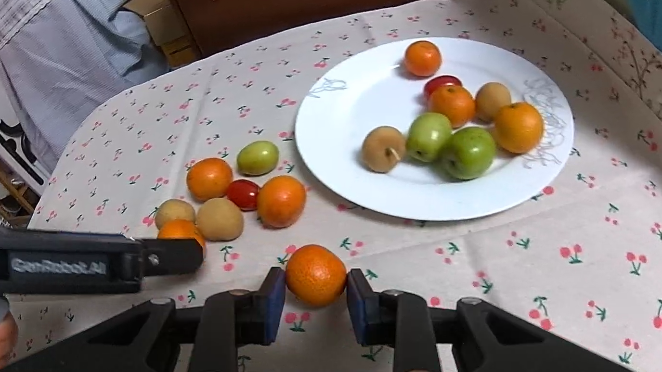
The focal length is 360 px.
Is pulling the orange near (x=314, y=269) to the right in the photo a way to move it away from the red cherry tomato near (x=445, y=80)?
=> no
If the photo is rotated 180 degrees, on which side of the orange near (x=314, y=269) does the red cherry tomato near (x=445, y=80) appear, left or right?
=> left
If a loop walks image rows from top to bottom, which of the orange near (x=314, y=269) or the red cherry tomato near (x=445, y=80) does it hit first?
=> the red cherry tomato
